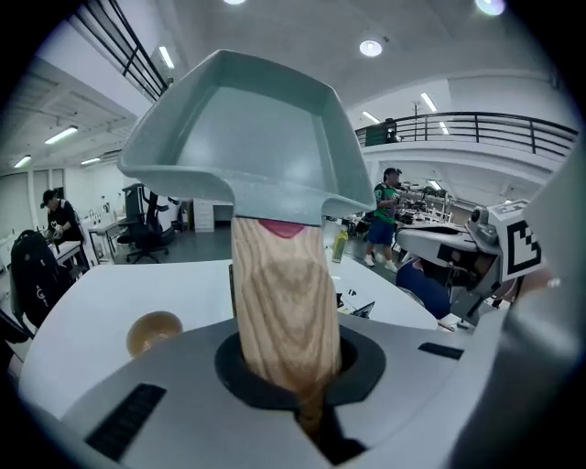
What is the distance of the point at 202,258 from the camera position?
1.84 m

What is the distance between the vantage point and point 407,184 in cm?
277.0

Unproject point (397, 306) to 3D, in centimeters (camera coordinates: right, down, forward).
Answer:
(34.6, 23.4, 36.1)

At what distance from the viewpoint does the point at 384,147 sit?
2967mm

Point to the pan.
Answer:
[247,128]

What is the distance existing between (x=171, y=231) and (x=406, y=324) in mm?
3171

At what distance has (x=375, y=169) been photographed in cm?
348.4

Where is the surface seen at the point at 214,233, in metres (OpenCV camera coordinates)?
(-1.691, -0.055, 2.770)

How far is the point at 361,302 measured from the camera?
27.9 centimetres

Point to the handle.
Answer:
[284,302]

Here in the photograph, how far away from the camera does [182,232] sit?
2509 mm

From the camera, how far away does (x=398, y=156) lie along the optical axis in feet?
8.99

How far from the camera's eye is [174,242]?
2076 mm
